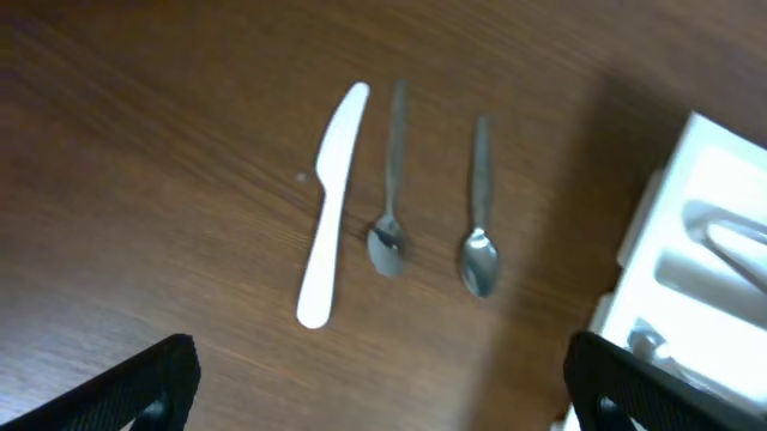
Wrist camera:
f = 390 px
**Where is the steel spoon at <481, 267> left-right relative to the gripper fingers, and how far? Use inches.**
2.8 in right

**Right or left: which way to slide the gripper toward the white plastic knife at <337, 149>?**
Left

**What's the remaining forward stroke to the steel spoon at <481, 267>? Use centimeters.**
16.7 cm

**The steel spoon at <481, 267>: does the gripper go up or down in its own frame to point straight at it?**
Down

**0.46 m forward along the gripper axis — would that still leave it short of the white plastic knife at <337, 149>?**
No

